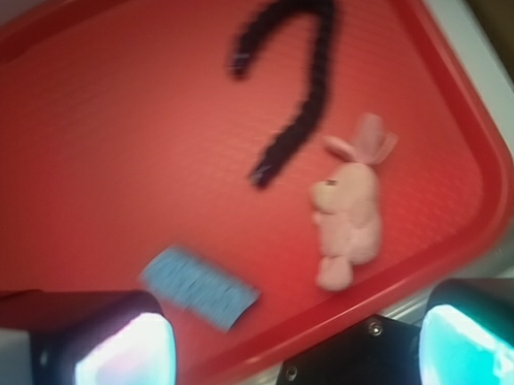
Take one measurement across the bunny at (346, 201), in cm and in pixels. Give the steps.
True span: about 4.2 cm
Edges: (312, 196), (378, 206)
Span in pixels = sqrt((378 - 312)^2 + (206 - 196)^2) = 67 px
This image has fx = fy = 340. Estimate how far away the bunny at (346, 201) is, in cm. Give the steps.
Distance = focal length * true span / span in pixels = 340 * 4.2 / 67 = 21.3 cm
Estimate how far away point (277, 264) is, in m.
0.233
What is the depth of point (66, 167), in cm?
23.8
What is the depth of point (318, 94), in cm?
24.5
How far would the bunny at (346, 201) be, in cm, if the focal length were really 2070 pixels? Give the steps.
Distance = focal length * true span / span in pixels = 2070 * 4.2 / 67 = 129.8 cm
